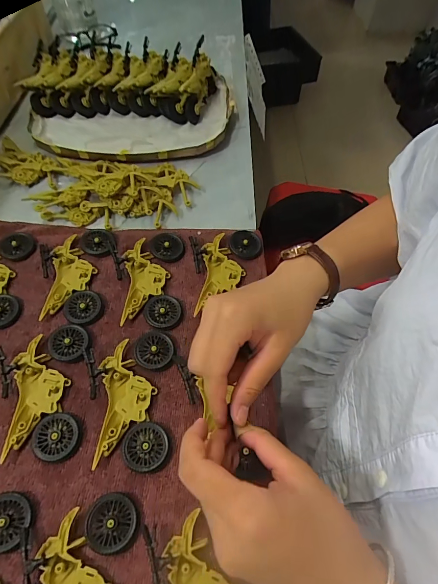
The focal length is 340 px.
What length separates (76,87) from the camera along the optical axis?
0.500 meters

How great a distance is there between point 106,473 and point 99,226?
0.911 feet

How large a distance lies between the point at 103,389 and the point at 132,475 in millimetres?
75

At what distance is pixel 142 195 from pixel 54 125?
0.720 feet

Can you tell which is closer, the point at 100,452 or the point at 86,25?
the point at 100,452

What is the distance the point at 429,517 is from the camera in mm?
178

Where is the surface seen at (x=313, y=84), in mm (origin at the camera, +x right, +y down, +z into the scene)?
(520, -1143, 1883)

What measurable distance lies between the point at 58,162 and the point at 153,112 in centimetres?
16.5

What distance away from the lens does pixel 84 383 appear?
313mm

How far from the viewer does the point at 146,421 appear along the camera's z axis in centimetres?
29.1

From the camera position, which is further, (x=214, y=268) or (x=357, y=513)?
(x=214, y=268)

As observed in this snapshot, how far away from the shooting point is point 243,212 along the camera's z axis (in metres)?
0.436

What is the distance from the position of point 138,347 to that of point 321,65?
205.2cm

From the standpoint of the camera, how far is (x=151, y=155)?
464 millimetres

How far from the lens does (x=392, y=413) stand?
216 mm

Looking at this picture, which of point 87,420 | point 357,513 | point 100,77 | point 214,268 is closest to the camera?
point 357,513

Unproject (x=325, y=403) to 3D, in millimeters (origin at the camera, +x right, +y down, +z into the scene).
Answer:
(105, 110, 336)

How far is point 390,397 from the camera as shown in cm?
21.8

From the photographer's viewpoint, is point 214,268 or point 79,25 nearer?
point 214,268

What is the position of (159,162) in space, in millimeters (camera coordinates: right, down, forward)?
(-83, -179, 473)

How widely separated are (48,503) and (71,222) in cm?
29.8

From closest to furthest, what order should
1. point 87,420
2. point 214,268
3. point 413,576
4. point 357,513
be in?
point 413,576, point 357,513, point 87,420, point 214,268

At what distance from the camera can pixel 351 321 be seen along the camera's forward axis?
1.340 feet
